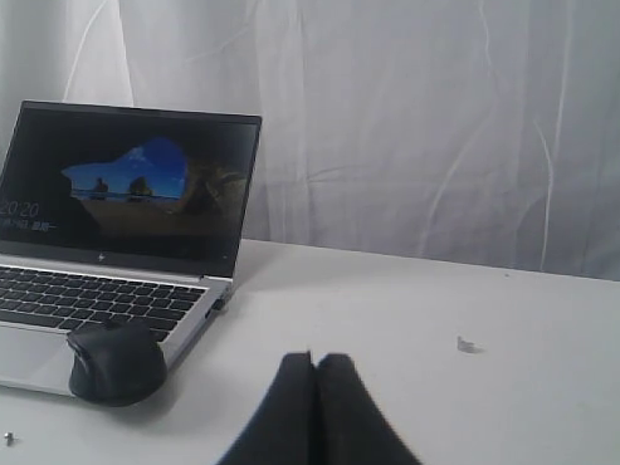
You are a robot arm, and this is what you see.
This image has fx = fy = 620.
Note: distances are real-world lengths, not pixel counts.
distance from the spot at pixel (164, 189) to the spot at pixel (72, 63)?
I get 12 inches.
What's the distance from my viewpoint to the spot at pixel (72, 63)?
Looks like 34 inches.
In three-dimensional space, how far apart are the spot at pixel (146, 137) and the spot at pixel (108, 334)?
Straight line: 12 inches.
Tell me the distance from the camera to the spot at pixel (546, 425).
Somewhere near 18 inches.
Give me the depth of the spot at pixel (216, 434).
17 inches.
